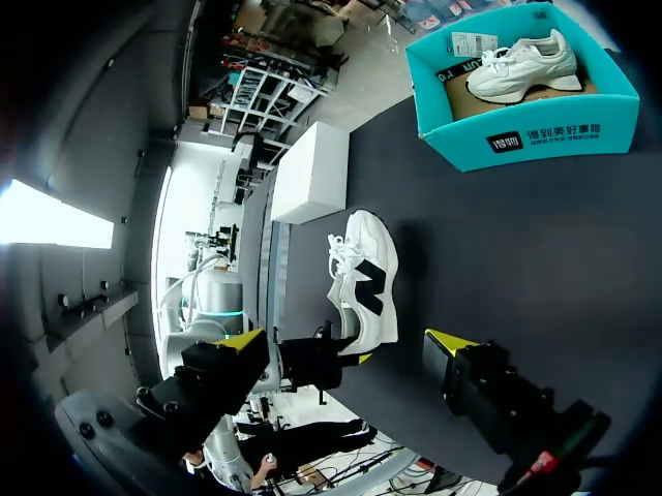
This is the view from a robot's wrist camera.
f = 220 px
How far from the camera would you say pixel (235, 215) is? 152.0 inches
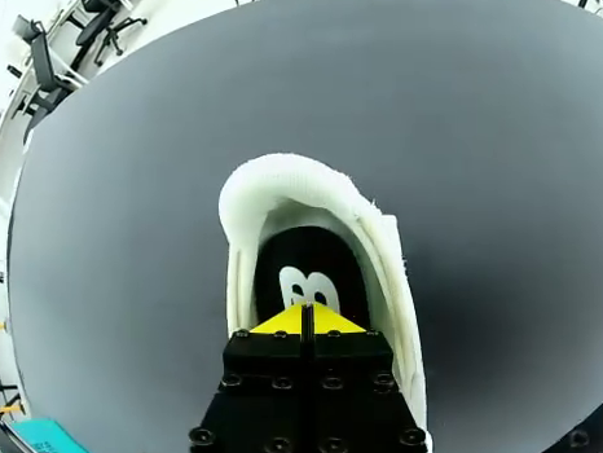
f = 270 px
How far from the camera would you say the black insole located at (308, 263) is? 4.8 inches
